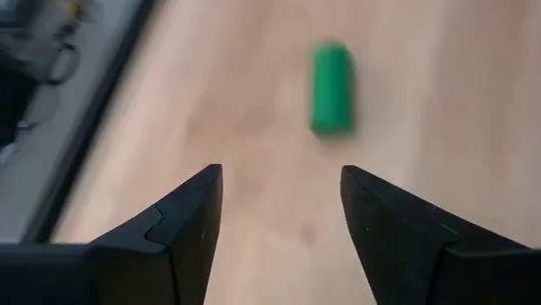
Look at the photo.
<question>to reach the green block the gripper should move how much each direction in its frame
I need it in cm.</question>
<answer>right: 4.6 centimetres, up: 1.6 centimetres, forward: 12.9 centimetres</answer>
